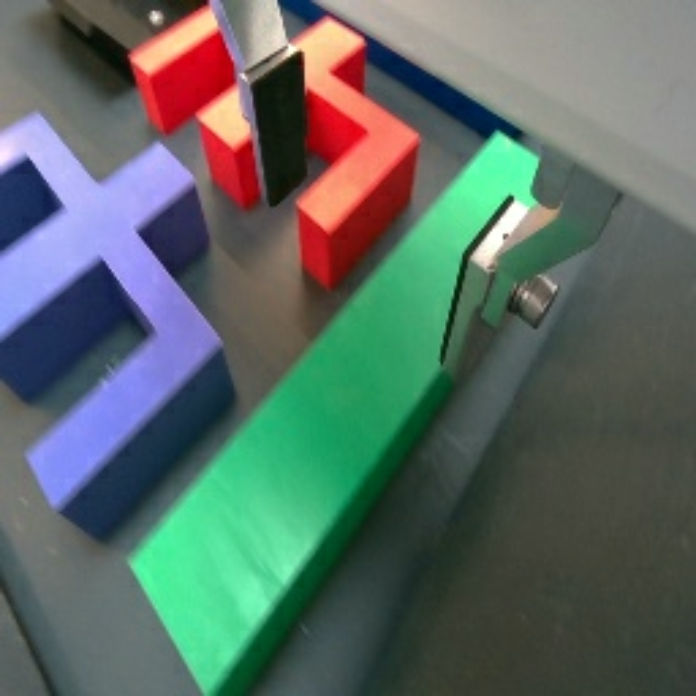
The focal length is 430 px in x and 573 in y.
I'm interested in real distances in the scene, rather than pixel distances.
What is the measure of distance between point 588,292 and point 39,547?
9.21 inches

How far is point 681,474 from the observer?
0.358 ft

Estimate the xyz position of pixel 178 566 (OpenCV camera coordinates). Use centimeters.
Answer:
(-4.6, 4.6, 11.9)

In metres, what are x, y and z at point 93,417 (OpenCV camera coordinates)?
(-0.085, 0.018, 0.146)

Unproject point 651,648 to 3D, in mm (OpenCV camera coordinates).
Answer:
(66, 48, 90)

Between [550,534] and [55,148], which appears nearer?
[550,534]

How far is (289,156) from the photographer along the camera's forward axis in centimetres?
16.9

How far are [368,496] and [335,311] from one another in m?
0.08

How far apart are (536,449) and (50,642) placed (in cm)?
17.4

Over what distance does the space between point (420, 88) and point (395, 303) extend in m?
0.16

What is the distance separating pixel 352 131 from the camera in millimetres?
218

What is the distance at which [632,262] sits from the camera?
0.18 meters

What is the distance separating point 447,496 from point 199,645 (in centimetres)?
9.6

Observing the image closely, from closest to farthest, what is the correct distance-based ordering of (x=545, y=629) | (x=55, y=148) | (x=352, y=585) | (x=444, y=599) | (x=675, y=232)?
1. (x=545, y=629)
2. (x=444, y=599)
3. (x=352, y=585)
4. (x=675, y=232)
5. (x=55, y=148)

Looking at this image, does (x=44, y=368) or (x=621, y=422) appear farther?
(x=44, y=368)

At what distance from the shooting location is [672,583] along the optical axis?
0.10 metres

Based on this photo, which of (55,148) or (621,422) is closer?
(621,422)

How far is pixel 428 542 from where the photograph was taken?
0.514 ft

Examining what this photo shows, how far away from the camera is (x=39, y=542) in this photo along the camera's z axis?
157 mm

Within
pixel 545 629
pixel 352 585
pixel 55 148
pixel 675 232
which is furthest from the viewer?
pixel 55 148

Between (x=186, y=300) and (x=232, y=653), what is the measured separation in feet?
0.32

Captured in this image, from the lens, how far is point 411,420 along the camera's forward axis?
0.15 meters

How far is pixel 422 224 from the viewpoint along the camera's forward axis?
0.568 ft
